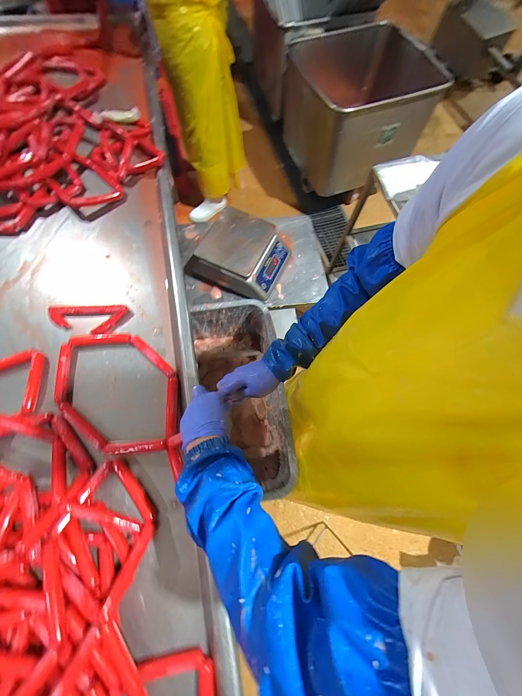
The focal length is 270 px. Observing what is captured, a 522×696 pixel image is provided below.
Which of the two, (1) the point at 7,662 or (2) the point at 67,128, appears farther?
(2) the point at 67,128

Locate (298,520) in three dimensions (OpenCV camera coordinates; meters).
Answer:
(0.176, 0.803, 1.239)

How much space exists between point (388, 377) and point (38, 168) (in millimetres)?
1103

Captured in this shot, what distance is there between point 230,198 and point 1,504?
1944 millimetres

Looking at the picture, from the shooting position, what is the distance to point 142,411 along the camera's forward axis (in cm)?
66.0

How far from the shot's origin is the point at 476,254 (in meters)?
0.205

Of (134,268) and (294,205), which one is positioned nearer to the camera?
(134,268)

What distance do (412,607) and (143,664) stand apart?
534mm

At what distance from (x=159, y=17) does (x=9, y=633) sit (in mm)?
1786

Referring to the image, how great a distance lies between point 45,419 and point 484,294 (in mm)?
752

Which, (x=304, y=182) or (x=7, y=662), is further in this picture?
(x=304, y=182)

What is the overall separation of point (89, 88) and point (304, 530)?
197.5cm

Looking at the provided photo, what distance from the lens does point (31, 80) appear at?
941mm

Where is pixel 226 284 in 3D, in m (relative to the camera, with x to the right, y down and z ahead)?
(-0.115, -0.210, 0.871)

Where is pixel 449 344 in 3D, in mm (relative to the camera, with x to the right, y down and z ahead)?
(144, -3, 203)

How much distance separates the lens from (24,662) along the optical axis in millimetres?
405

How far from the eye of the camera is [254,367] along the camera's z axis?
21.10 inches

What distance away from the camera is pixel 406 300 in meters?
0.257

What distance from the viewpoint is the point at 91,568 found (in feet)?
1.564

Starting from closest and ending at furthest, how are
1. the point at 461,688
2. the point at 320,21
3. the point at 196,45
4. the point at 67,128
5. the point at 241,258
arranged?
the point at 461,688 → the point at 241,258 → the point at 67,128 → the point at 196,45 → the point at 320,21

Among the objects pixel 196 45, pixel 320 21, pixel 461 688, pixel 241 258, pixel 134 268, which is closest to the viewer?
pixel 461 688

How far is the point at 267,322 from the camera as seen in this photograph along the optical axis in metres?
0.757

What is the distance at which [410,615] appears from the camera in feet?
0.579
